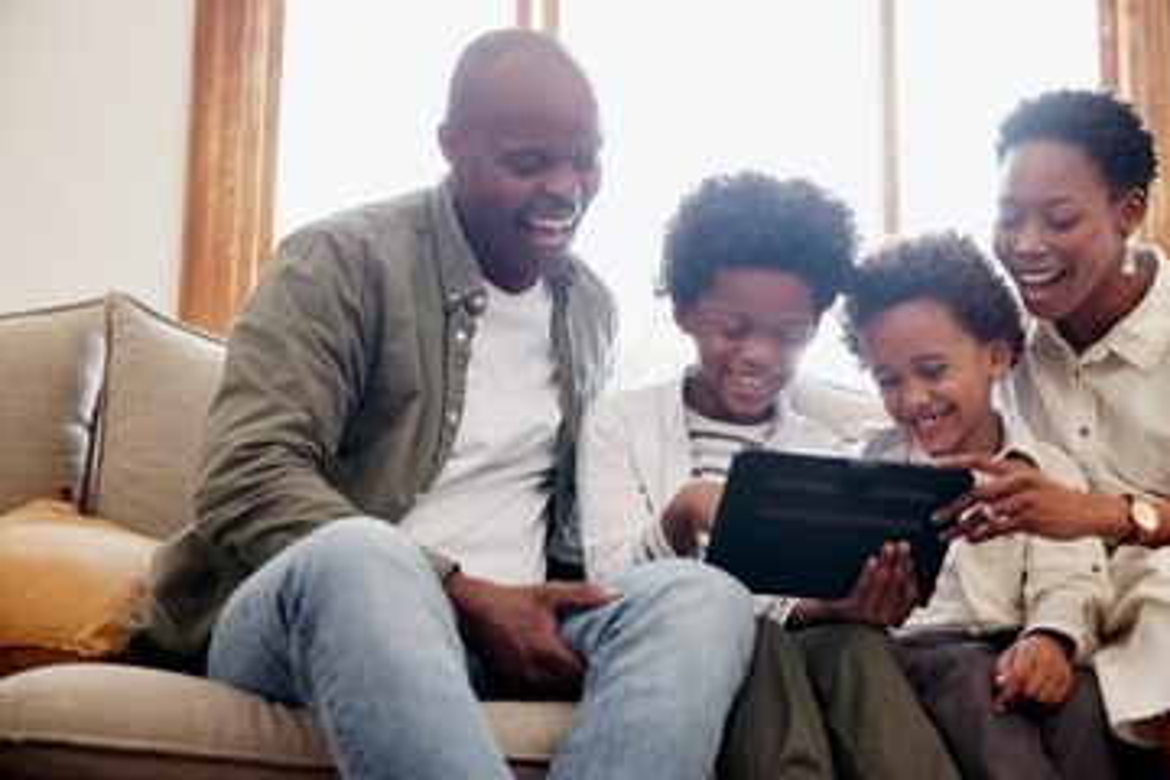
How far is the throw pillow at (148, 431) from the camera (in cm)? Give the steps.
Edges: (168, 316), (144, 534)
Real span ≈ 27.1 cm
Span in the image = sqrt((168 - 144)^2 + (534 - 316)^2) = 219 px
Focal length ≈ 1460 px
Depth = focal length * real span / span in the image = 1460 * 27.1 / 219 = 180.7 cm
